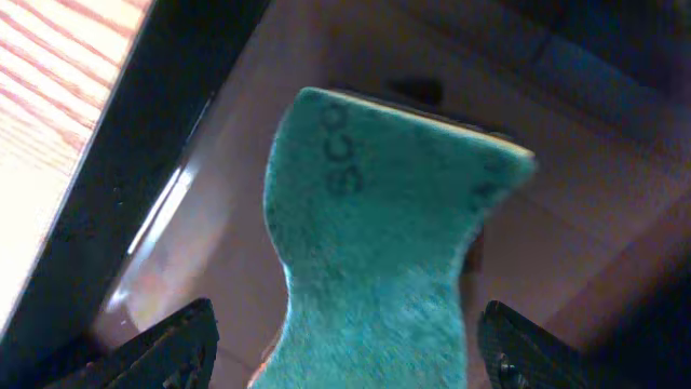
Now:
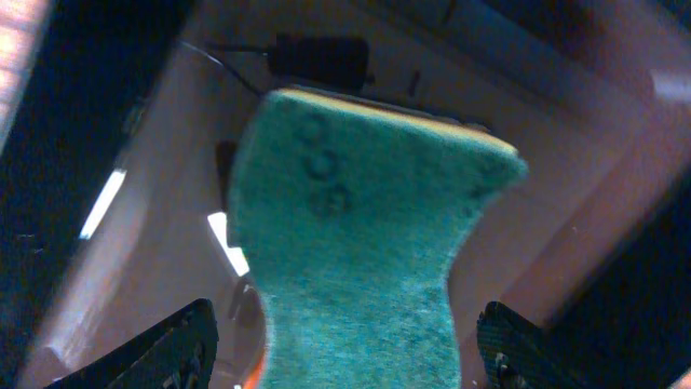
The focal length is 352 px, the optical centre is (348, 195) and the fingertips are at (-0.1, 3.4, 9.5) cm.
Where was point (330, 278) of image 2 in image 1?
[342, 254]
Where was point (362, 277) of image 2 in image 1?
[370, 259]
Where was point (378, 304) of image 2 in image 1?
[385, 289]
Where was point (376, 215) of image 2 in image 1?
[385, 199]
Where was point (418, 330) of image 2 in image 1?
[424, 324]
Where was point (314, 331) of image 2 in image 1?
[323, 303]
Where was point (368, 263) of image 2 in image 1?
[377, 245]
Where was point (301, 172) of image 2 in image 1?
[321, 153]
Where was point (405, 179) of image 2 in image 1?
[413, 169]
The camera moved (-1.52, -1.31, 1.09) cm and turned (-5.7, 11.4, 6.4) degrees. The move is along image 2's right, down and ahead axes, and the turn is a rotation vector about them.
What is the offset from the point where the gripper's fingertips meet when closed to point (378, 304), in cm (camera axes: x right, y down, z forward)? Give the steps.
In image 1: (385, 289)
Lens distortion: small
With the camera's turn undone = (385, 289) rotated by (5.7, -11.4, -6.4) degrees = (323, 251)
Parallax in x = 323 - 378 = -55 px
Pixels from centre = 323 - 348 = -25 px
Depth = (focal length * move right - pixels from centre * move ahead) / parallax = (352 * (-1.52) - (-25) * 1.09) / (-55) = (-535.04 - (-27.25)) / (-55) = -507.79 / (-55) = 9.2 cm
Right of the camera = (x - centre x) * depth / focal length = (378 - 348) * 9.2 / 352 = 0.8 cm
Down from the camera = (y - centre y) * depth / focal length = (304 - 195) * 9.2 / 352 = 2.8 cm
From the fingertips = (right, down, depth) - fingertips = (0.8, 2.8, 9.2) - (-0.1, 3.4, 9.5) = (0.9, -0.6, -0.3) cm
Between the fingers? yes
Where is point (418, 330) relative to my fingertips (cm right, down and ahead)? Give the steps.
In image 1: (424, 324)
Lens distortion: small
With the camera's turn undone = (424, 324) rotated by (5.7, -11.4, -6.4) degrees = (363, 278)
Parallax in x = 363 - 418 = -55 px
Pixels from centre = 363 - 348 = 15 px
Depth = (focal length * move right - pixels from centre * move ahead) / parallax = (352 * (-1.52) - 15 * 1.09) / (-55) = (-535.04 - 16.35) / (-55) = -551.39 / (-55) = 10.0 cm
Right of the camera = (x - centre x) * depth / focal length = (418 - 348) * 10.0 / 352 = 2.0 cm
Down from the camera = (y - centre y) * depth / focal length = (330 - 195) * 10.0 / 352 = 3.8 cm
From the fingertips = (right, down, depth) - fingertips = (2.0, 3.8, 10.0) - (-0.1, 3.4, 9.5) = (2.1, 0.4, 0.5) cm
Between the fingers? maybe
